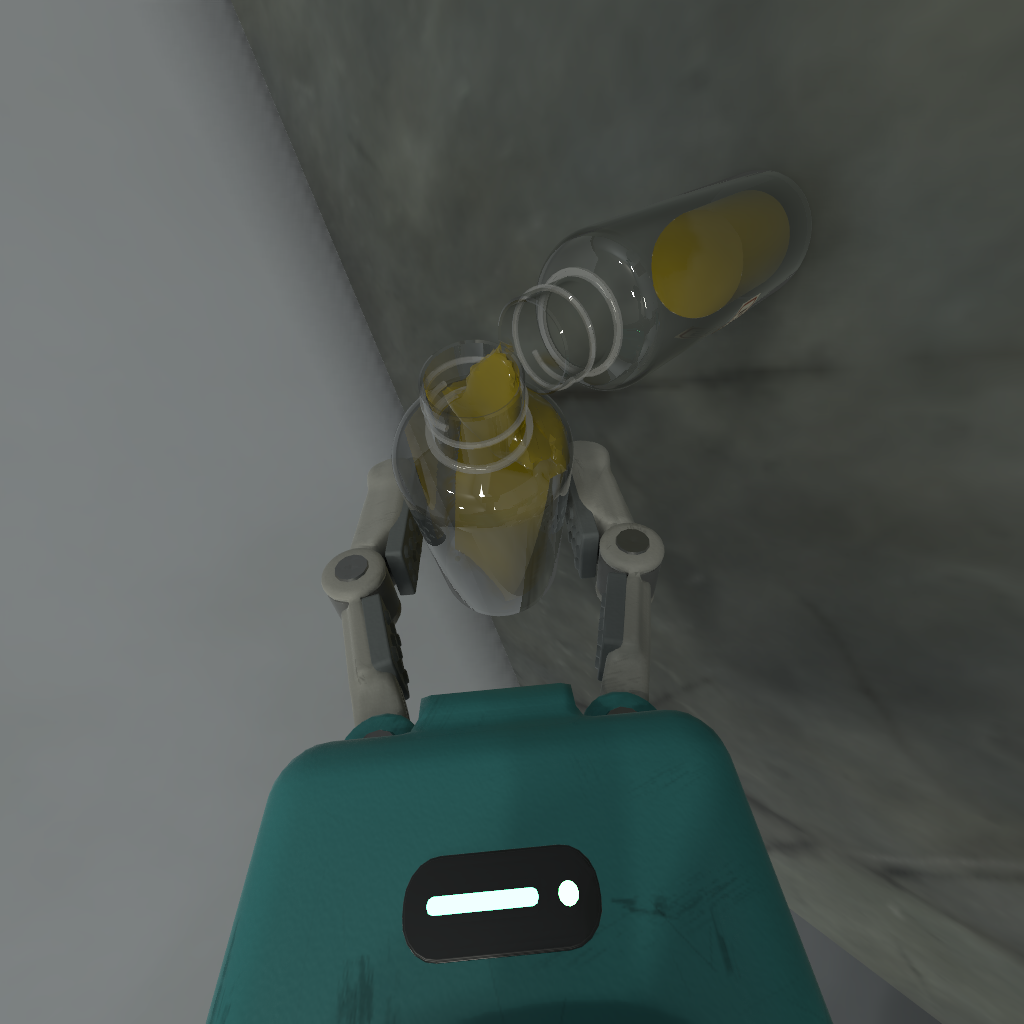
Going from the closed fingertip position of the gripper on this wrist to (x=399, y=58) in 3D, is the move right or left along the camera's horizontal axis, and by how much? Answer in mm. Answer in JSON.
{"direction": "left", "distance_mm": 37}

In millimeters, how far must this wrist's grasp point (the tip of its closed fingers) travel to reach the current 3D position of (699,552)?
118

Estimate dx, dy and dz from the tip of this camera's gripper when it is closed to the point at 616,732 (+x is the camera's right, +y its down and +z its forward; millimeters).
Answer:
(18, 31, -64)

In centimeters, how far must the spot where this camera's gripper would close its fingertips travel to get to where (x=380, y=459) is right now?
24.8

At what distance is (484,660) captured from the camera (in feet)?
1.50

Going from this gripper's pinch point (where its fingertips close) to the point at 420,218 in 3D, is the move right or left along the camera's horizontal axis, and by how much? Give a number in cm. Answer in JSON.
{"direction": "left", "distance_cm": 3.7}

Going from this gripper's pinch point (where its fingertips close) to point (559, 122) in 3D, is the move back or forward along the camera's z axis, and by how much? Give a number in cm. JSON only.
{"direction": "forward", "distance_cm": 2.6}

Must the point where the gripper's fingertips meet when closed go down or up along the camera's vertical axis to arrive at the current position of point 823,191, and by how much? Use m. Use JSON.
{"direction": "up", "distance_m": 0.071}

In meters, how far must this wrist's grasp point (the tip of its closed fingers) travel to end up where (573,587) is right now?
0.18

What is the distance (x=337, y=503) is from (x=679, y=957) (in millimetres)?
326

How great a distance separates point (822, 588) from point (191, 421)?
12.67 inches

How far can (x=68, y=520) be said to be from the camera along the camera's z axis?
24.3cm

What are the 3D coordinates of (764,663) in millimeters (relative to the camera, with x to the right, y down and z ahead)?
(111, 67, 205)

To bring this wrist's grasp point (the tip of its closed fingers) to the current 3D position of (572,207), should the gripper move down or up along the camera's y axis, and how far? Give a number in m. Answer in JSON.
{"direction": "up", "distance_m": 0.099}

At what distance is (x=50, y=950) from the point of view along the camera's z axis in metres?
0.27

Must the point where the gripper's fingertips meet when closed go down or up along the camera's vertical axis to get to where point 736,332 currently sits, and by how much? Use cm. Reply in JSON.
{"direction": "up", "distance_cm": 5.0}

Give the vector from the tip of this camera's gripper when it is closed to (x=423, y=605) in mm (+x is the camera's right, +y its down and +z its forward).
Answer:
(-70, 84, 277)

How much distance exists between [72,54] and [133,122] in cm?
2.8

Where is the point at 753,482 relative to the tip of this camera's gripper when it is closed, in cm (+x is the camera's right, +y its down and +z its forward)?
(9.0, -0.6, 4.3)

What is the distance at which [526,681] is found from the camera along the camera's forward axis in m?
0.45
